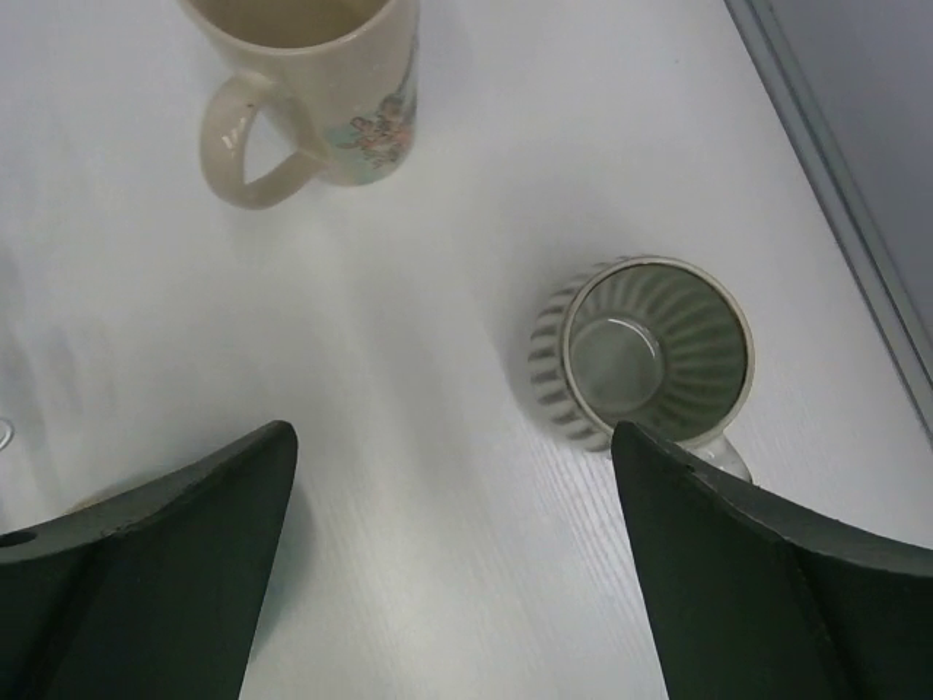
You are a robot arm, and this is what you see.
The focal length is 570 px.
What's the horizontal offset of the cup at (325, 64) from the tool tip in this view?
Left: 4.8cm
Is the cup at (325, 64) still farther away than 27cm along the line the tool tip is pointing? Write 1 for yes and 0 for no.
0
